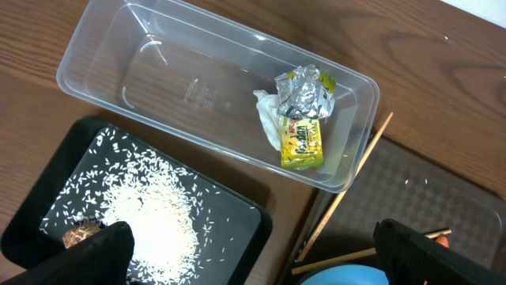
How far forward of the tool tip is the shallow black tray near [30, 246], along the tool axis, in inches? 6.1
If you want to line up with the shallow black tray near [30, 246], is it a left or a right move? left
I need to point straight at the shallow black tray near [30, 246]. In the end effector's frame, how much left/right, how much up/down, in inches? left 10.9 and down 7.1
